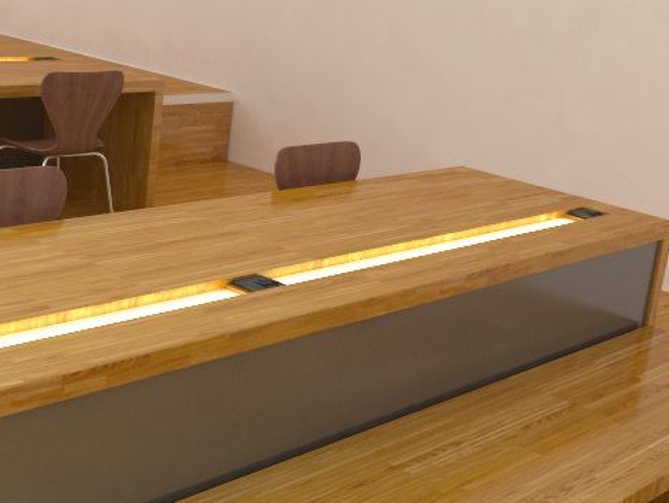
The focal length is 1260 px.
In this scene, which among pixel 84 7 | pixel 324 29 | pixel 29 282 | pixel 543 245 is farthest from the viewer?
pixel 84 7

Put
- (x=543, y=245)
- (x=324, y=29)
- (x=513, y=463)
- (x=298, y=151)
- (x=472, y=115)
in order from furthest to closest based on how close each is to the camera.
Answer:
(x=324, y=29) → (x=472, y=115) → (x=298, y=151) → (x=543, y=245) → (x=513, y=463)

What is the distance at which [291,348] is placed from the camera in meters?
2.49

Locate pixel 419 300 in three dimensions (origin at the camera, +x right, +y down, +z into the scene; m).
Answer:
(0.19, 0.11, 2.78)

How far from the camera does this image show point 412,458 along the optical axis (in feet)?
8.65

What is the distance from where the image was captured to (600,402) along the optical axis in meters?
3.10

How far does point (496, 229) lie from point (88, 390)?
163cm

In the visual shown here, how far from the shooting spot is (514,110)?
18.6ft

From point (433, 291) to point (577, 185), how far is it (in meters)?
2.85

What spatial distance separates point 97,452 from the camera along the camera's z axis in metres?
2.14

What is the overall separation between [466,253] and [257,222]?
1.70 feet

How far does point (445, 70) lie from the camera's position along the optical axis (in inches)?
231

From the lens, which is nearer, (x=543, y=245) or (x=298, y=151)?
(x=543, y=245)

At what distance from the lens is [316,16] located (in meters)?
6.33

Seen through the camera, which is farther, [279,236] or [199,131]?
[199,131]

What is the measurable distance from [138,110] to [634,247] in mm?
2492

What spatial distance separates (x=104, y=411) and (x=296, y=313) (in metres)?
0.48

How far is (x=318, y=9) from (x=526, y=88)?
4.13ft

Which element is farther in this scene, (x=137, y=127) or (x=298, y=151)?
(x=137, y=127)

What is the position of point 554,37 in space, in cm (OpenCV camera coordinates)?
(95, -93, 550)

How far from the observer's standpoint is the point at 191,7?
688 cm

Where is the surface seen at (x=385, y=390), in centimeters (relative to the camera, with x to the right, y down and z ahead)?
(11, 31, 279)

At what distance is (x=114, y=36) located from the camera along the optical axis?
7.31 meters
